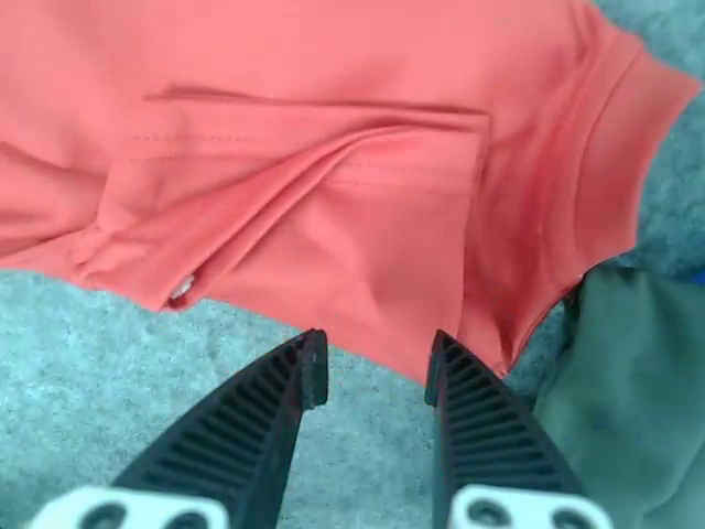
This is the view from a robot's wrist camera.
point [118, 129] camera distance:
0.169 m
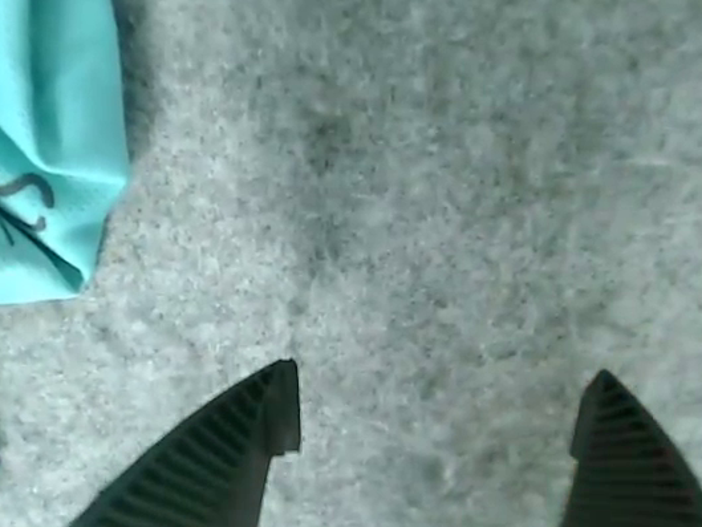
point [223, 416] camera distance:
0.112 m
